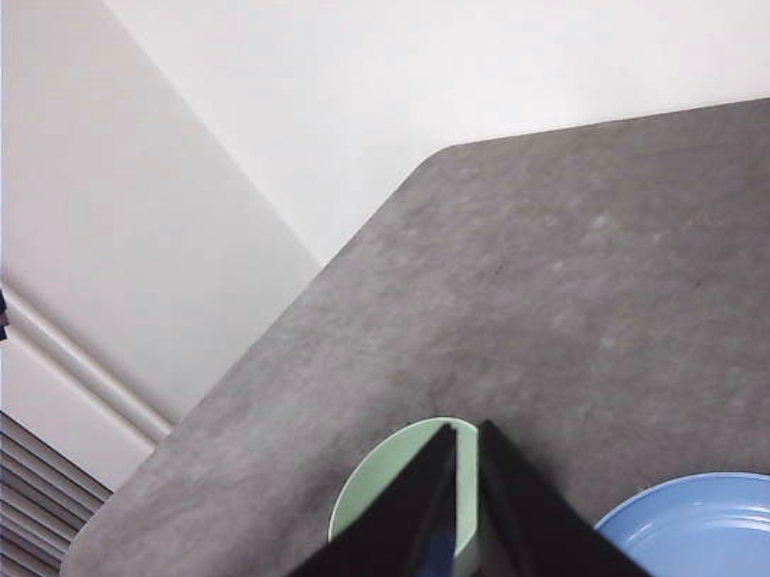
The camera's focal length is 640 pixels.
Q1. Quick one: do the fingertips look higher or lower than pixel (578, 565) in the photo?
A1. higher

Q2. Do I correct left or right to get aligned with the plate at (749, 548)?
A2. right

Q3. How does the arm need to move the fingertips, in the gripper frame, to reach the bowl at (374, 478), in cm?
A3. 7.6cm to the left / 26.9cm down / 33.9cm forward

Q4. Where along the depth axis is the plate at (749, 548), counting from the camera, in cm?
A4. about 37.4cm

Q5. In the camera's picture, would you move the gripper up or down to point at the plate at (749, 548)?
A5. down

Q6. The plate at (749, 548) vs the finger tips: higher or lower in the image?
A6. lower

